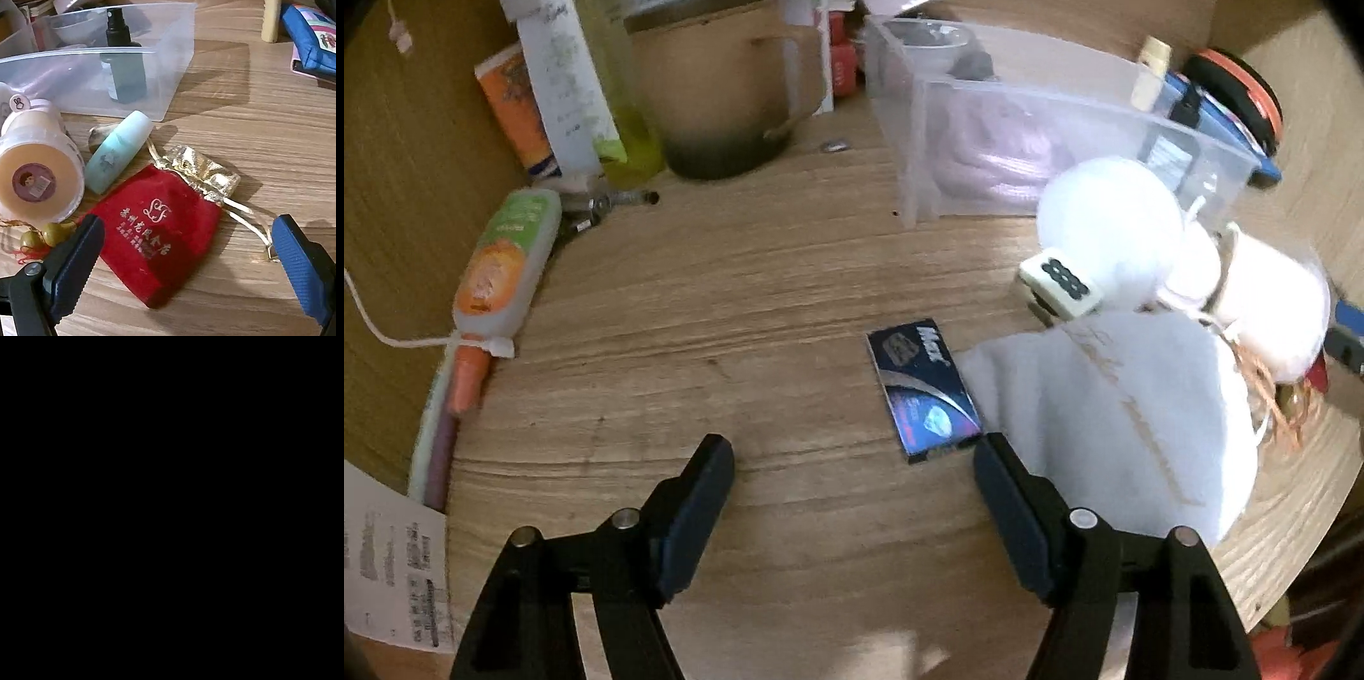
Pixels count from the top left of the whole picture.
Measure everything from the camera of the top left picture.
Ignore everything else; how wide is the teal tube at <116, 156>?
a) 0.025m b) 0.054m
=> a
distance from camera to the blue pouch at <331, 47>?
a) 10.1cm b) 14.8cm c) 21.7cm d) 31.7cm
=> c
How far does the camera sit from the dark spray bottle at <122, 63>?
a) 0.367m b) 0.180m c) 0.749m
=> b
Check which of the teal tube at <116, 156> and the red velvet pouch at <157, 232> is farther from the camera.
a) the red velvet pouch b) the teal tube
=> b
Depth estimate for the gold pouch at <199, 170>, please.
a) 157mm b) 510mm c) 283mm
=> a
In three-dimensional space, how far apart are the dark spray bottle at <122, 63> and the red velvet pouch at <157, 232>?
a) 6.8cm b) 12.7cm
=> b
